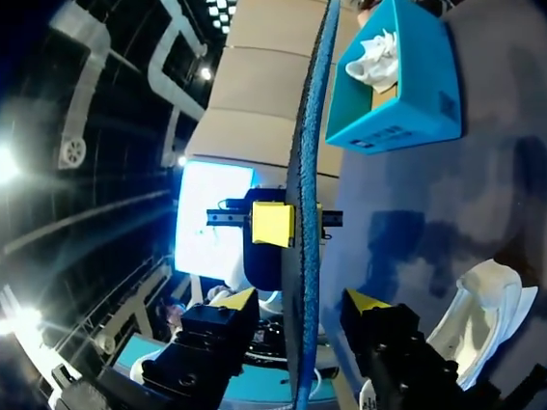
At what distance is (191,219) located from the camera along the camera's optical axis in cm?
174.2

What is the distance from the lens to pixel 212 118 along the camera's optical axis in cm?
198.3

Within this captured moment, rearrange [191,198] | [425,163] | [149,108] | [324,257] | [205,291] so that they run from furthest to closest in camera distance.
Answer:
[149,108] → [205,291] → [191,198] → [324,257] → [425,163]

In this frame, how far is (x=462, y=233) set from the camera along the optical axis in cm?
19.7

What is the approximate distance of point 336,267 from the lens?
68.6cm

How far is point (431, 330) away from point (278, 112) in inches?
88.06

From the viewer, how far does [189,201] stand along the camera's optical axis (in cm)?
173.0

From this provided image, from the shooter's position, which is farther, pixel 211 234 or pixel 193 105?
pixel 193 105

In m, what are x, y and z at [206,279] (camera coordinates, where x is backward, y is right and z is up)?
(-2.239, -0.822, -0.872)

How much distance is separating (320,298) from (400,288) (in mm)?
528

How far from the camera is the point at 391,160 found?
430 mm

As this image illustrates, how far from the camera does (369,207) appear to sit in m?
0.51

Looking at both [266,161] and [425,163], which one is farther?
[266,161]

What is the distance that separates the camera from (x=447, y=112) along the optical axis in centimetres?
19.9

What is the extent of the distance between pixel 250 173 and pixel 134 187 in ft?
11.62

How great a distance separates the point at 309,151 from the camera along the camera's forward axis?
0.236 ft

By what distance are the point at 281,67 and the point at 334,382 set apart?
3.80 metres

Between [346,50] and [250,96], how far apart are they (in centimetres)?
181.1

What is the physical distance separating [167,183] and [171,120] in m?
1.61

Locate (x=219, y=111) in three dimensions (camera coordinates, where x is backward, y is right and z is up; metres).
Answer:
(-2.035, -0.622, 1.033)

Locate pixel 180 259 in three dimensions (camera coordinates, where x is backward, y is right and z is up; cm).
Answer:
(-175.7, -90.0, -49.7)

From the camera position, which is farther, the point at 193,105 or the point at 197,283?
the point at 193,105

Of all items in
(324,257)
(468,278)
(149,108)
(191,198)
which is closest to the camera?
(468,278)
